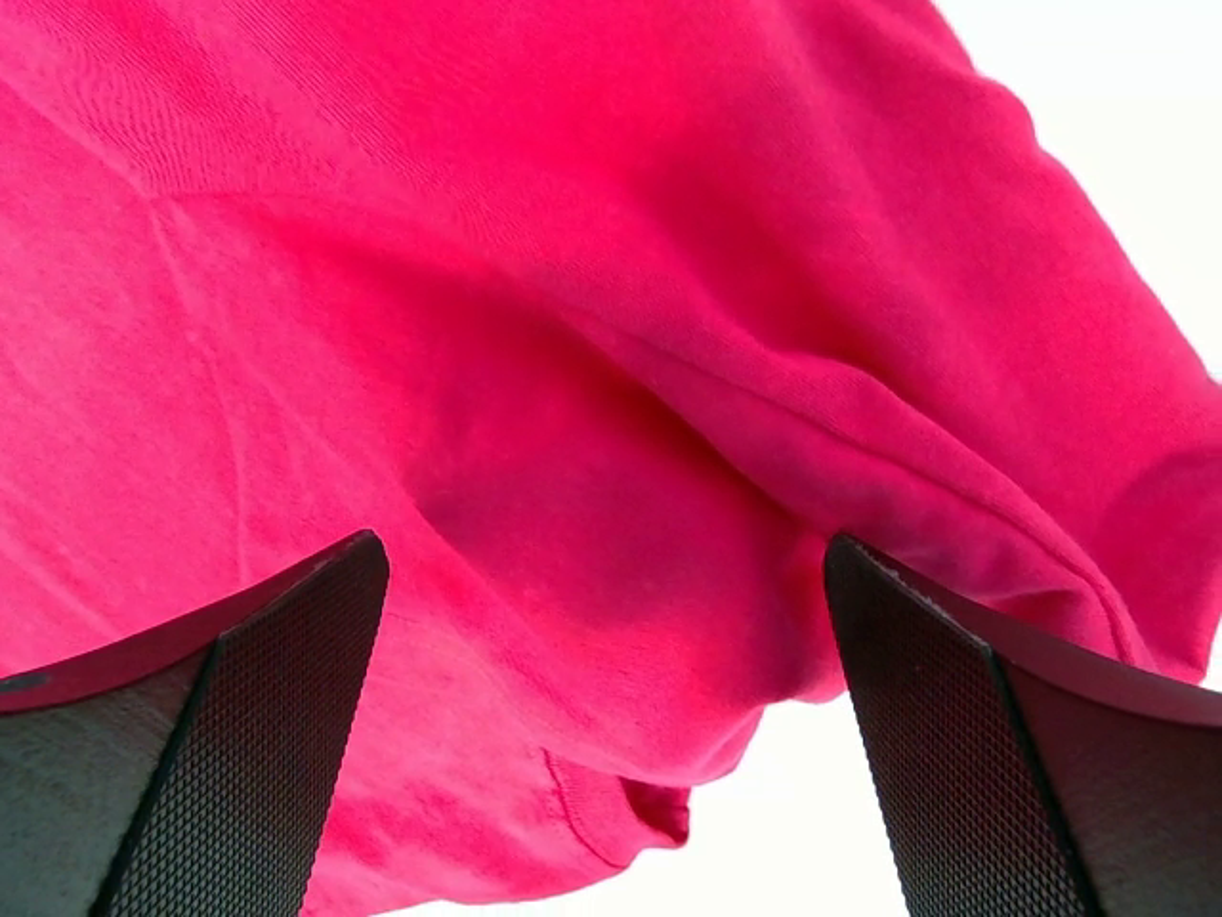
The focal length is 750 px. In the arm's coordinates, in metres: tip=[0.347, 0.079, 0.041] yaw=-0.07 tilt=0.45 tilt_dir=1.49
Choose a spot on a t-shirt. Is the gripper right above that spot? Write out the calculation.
T-shirt: at (608, 304)
Spot straight below the gripper: (600, 544)
Offset right in the image ≈ 0.002 m
Offset up in the image ≈ 0.048 m
Image right, in the arm's axes = (cos(yaw), sin(yaw)) = (cos(-0.07), sin(-0.07)) = (0.998, -0.070)
Image up, in the arm's axes = (-sin(yaw), cos(yaw)) = (0.070, 0.998)
Move = offset right × image right + offset up × image up = 0.002 × (0.998, -0.070) + 0.048 × (0.070, 0.998) = (0.005, 0.048) m
Target = tip + move = (0.347, 0.079) + (0.005, 0.048) = (0.352, 0.127) m
Length of the move = √(0.005² + 0.048²) = 0.048 m
Lined up (within 0.02 m)? 0.048 ≥ 0.02, so no
